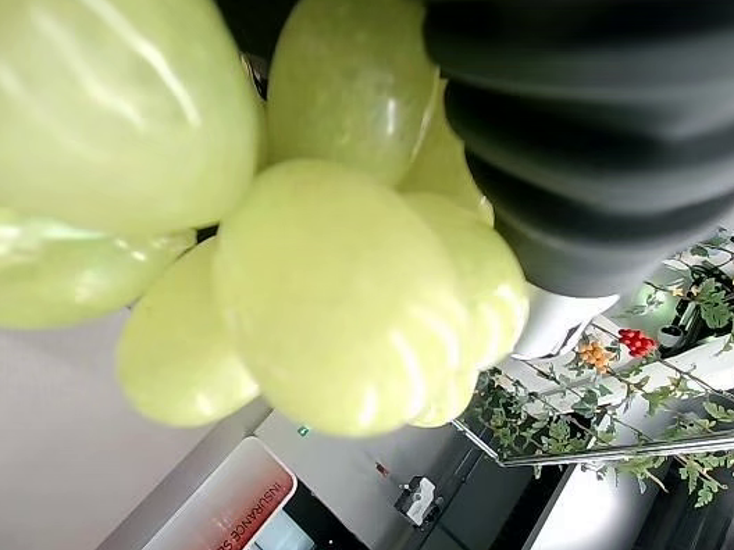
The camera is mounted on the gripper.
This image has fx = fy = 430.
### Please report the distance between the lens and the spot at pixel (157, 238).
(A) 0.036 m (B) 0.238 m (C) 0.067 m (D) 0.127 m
C

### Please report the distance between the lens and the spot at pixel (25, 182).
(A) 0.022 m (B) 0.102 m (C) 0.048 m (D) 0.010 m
C

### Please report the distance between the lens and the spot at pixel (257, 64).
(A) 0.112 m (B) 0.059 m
A

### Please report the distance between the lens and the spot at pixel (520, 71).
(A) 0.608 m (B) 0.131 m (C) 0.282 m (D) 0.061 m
D

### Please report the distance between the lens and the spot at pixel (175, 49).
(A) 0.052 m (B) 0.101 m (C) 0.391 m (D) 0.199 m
A

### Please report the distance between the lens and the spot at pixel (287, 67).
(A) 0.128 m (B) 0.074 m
B

